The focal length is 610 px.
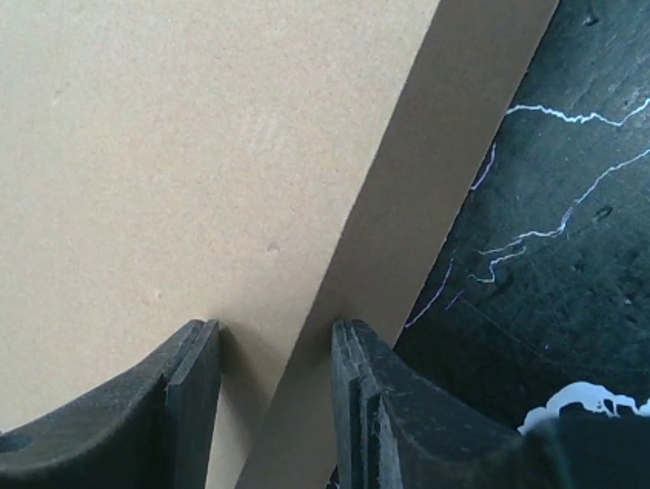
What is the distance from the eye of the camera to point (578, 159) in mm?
158

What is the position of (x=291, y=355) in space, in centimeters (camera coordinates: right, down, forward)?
(-0.8, 2.5, 13.8)

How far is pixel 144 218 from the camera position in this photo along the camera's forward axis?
16.1 cm

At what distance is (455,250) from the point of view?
17.8 cm

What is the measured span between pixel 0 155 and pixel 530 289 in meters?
0.173

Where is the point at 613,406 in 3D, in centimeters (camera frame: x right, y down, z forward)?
(7.4, 4.1, 15.5)

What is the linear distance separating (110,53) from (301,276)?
0.086 metres

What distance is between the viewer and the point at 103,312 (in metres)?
0.172

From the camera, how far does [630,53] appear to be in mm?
151

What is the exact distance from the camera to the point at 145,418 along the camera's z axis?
8.4 cm

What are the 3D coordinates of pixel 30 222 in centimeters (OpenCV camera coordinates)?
(-9.5, -0.7, 19.1)

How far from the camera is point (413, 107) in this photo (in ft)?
0.422

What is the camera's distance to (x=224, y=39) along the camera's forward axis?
14.4cm

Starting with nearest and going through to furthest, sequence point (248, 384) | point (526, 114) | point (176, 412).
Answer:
point (176, 412)
point (248, 384)
point (526, 114)

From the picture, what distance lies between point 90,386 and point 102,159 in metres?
0.067

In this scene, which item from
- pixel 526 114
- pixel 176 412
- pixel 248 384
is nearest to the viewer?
pixel 176 412

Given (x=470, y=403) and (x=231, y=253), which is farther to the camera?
(x=470, y=403)

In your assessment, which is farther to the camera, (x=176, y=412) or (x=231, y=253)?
(x=231, y=253)

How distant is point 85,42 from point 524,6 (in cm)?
11.9

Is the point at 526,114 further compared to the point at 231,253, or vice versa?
the point at 526,114

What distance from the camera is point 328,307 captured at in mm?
141

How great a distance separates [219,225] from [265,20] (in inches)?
1.91

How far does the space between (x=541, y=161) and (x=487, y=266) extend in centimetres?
3.2
